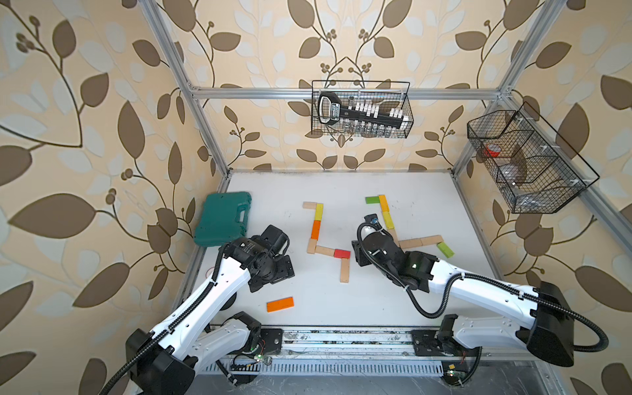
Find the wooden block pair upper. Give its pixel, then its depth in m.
(322, 250), 0.945 m
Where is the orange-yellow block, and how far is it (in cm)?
(383, 199), 110.1 cm
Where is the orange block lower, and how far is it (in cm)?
(287, 302), 83.0 cm
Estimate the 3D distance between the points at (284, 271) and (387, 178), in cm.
74.2
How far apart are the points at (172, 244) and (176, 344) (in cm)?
55.3
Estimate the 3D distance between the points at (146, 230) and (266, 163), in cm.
61.3
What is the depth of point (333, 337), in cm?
76.6
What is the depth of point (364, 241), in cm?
60.7
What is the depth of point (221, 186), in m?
1.233
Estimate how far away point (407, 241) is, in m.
0.965
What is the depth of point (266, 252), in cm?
54.4
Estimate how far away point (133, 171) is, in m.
0.692
